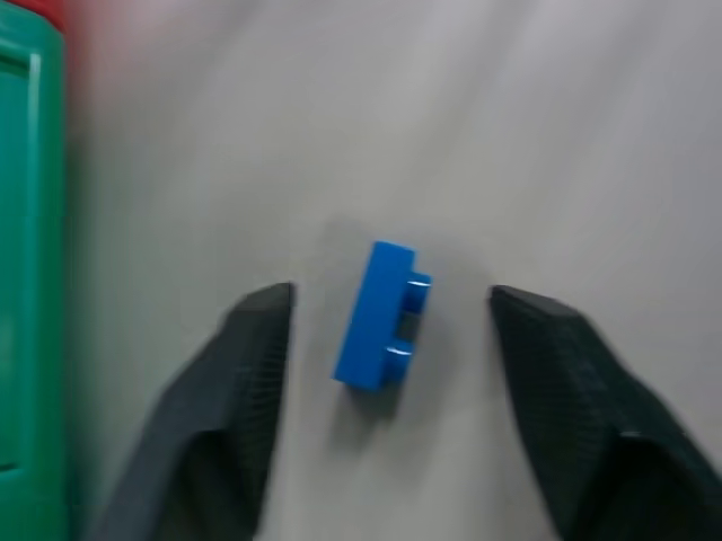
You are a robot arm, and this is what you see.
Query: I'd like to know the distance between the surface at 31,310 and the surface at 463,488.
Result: 10.7 centimetres
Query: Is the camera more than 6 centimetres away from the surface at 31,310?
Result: yep
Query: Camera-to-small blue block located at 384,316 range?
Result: 9.6 centimetres
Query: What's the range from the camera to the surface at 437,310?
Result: 10.7 centimetres
